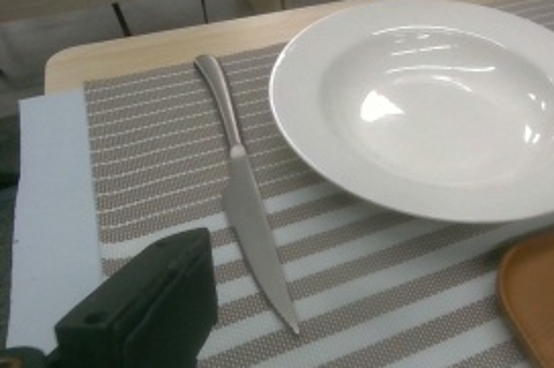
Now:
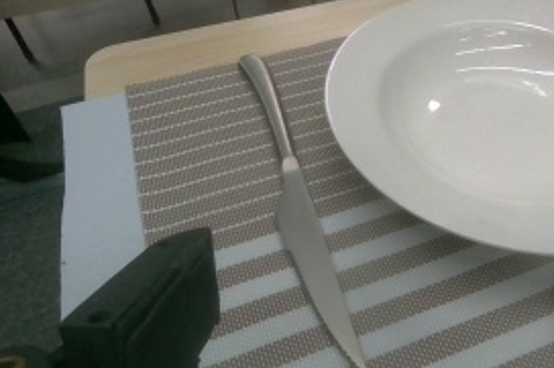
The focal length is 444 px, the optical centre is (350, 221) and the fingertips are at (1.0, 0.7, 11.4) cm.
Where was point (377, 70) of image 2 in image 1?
[319, 69]
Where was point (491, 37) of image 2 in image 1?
[422, 40]
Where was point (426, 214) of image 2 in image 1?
[366, 194]
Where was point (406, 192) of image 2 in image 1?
[346, 176]
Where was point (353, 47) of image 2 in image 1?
[296, 50]
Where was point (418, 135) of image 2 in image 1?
[357, 126]
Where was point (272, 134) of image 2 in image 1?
[223, 125]
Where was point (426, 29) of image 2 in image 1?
[364, 32]
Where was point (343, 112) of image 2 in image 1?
[286, 107]
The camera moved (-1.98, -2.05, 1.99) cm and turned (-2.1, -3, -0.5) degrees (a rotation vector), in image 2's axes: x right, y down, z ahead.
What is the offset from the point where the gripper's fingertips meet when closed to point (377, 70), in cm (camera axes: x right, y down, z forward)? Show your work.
Same point in image 1: (319, 69)
Lens distortion: small
With the camera's turn undone = (319, 69) rotated by (2.1, 3, 0.5) degrees = (343, 51)
Disparity in x = 343 − 377 = -34 px
Pixels from centre = 343 − 350 = -7 px
Depth = (focal length × move right − pixels from centre × move ahead) / disparity = (444 × (-1.98) − (-7) × 1.99) / (-34) = (-879.12 − (-13.93)) / (-34) = -865.19 / (-34) = 25.4 cm
Right of the camera = (x − centre x) × depth / focal length = (377 − 350) × 25.4 / 444 = 1.5 cm
Down from the camera = (y − centre y) × depth / focal length = (70 − 221) × 25.4 / 444 = -8.6 cm
Offset = (right, down, depth) − fingertips = (1.5, -8.6, 25.4) − (1.0, 0.7, 11.4) = (0.5, -9.3, 14.0) cm
Between the fingers? no
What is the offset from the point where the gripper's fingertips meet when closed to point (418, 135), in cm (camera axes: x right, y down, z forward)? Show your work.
Same point in image 1: (357, 126)
Lens distortion: small
With the camera's turn undone = (357, 126) rotated by (2.1, 3, 0.5) degrees = (381, 109)
Disparity in x = 381 − 418 = -37 px
Pixels from centre = 381 − 350 = 31 px
Depth = (focal length × move right − pixels from centre × move ahead) / disparity = (444 × (-1.98) − 31 × 1.99) / (-37) = (-879.12 − 61.69) / (-37) = -940.81 / (-37) = 25.4 cm
Right of the camera = (x − centre x) × depth / focal length = (418 − 350) × 25.4 / 444 = 3.9 cm
Down from the camera = (y − centre y) × depth / focal length = (135 − 221) × 25.4 / 444 = -4.9 cm
Offset = (right, down, depth) − fingertips = (3.9, -4.9, 25.4) − (1.0, 0.7, 11.4) = (2.9, -5.6, 14.0) cm
Between the fingers? no
